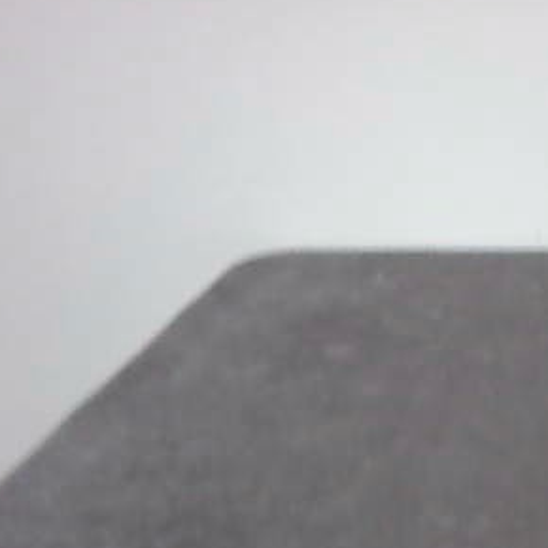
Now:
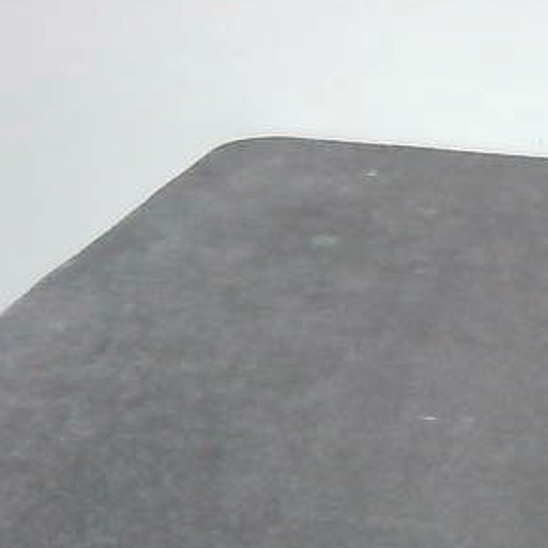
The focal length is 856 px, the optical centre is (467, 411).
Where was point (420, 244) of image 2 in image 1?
[428, 347]
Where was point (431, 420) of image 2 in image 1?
[447, 523]
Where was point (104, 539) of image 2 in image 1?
out of view
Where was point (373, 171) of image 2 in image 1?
[381, 277]
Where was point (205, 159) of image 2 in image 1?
[222, 279]
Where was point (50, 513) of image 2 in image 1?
out of view
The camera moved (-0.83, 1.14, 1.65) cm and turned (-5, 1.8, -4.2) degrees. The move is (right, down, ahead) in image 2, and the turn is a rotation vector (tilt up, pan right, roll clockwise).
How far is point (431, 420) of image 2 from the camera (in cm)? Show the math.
In image 1: (447, 523)
Lens distortion: small
Without the rotation = (447, 523) rotated by (5, -1.8, 4.2) degrees = (415, 445)
Parallax in y = 445 - 420 = 25 px
Pixels from centre = 445 - 411 = 34 px
Depth = (focal length · move down - pixels from centre · move ahead) / parallax = (856 · 1.14 - 34 · 1.65) / 25 = (975.84 - 56.1) / 25 = 919.74 / 25 = 36.8 cm
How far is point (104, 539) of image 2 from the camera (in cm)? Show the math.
In image 1: out of view, so can't triangulate
Depth ≈ 30.2 cm
